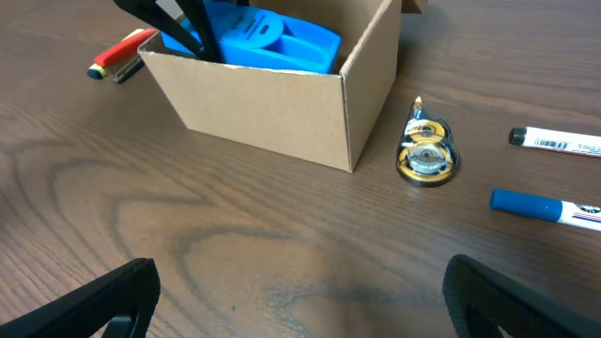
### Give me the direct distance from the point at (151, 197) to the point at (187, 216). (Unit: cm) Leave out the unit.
4.9

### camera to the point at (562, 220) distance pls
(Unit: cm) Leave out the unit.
19.7

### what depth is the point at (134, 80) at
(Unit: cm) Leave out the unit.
42.9

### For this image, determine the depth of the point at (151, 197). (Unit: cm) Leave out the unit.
28.6

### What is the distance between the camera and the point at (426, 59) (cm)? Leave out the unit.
33.6

